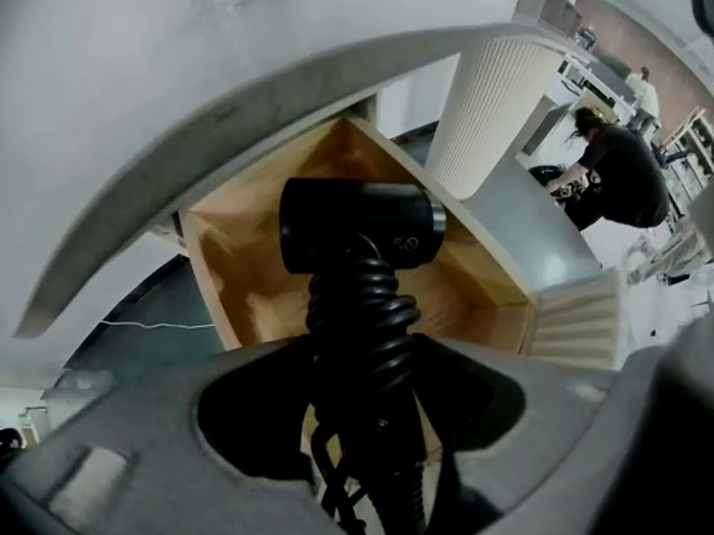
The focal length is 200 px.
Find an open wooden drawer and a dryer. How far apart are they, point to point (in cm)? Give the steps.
Open wooden drawer: at (244, 264), depth ≈ 22.0 cm
Dryer: at (358, 226), depth ≈ 10.7 cm
Gap across the image ≈ 15.4 cm
Depth gap = 22.0 - 10.7 = 11.3 cm
Distance = √(gap across the image² + depth gap²) = √(15.4² + 11.3²) = 19.1 cm
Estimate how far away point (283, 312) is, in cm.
21.6
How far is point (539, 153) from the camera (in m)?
1.44
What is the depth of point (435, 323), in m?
0.22
